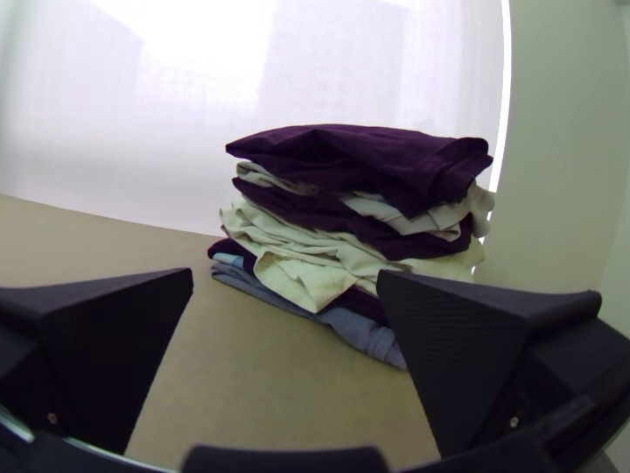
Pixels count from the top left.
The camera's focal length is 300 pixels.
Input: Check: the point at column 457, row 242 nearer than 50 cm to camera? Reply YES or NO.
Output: YES
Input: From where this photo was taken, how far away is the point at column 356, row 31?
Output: Approximately 50.6 cm.
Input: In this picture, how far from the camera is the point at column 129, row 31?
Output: It's about 44.1 cm away.
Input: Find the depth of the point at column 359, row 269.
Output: Estimated at 32.4 cm.
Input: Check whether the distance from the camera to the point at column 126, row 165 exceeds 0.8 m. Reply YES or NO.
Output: NO
